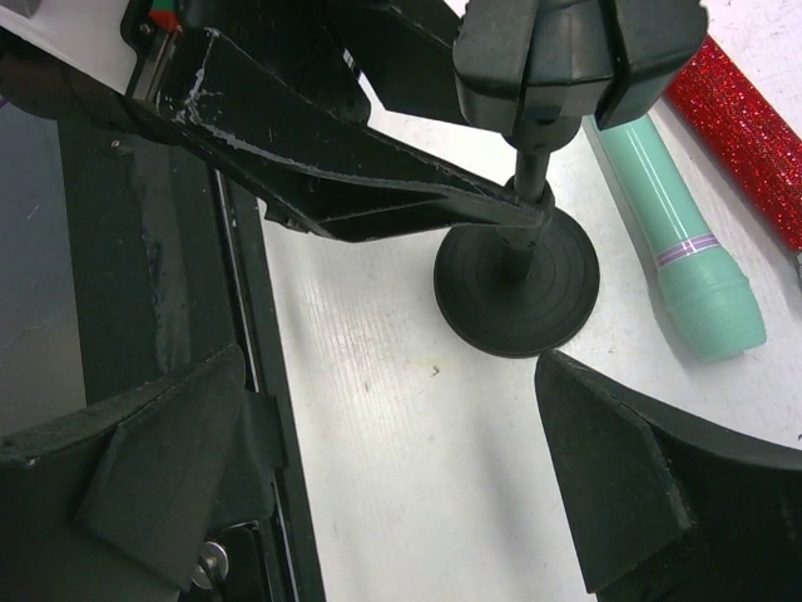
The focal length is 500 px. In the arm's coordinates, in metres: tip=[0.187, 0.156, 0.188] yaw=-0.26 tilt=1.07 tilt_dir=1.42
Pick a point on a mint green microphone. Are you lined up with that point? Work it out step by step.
Mint green microphone: pixel (714, 310)
Going straight down, the gripper lands at: (444, 380)
Error right in the image ≈ 0.161 m
Error up in the image ≈ 0.040 m
Image right, in the arm's axes = (cos(yaw), sin(yaw)) = (cos(-0.26), sin(-0.26)) = (0.966, -0.257)
Image up, in the arm's axes = (-sin(yaw), cos(yaw)) = (0.257, 0.966)
Move = error right × image right + error up × image up = 0.161 × (0.966, -0.257) + 0.040 × (0.257, 0.966) = (0.166, -0.003) m
Target = tip + move = (0.187, 0.156) + (0.166, -0.003) = (0.353, 0.153) m
Distance to move = √(0.166² + (-0.003)²) = 0.166 m
Lined up (within 0.02 m)? 0.166 ≥ 0.02, so no
